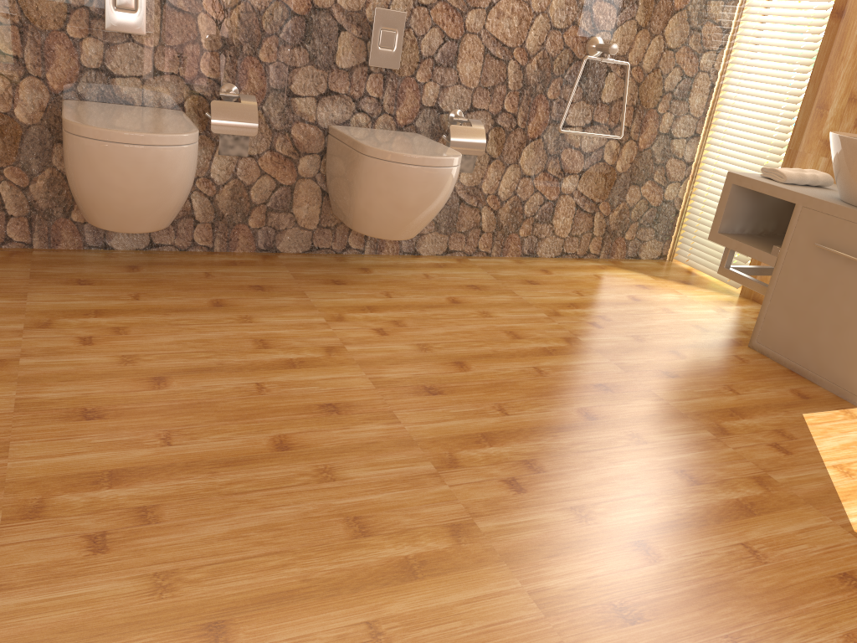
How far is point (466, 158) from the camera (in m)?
2.848
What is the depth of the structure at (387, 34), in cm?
269.7
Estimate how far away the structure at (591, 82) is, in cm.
306.3
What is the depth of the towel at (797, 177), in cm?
274.3
